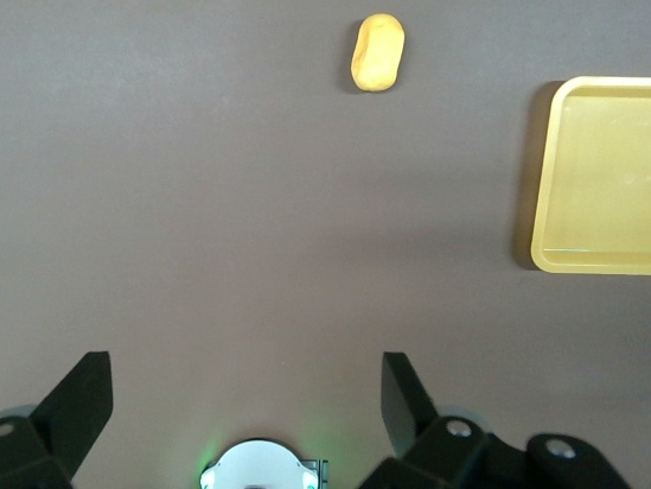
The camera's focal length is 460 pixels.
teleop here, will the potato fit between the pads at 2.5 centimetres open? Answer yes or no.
No.
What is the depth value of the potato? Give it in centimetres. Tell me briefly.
Looks like 54.4 centimetres.
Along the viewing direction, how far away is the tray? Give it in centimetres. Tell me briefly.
The tray sits about 62.4 centimetres away.
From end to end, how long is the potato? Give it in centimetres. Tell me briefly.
It's 8.9 centimetres long.
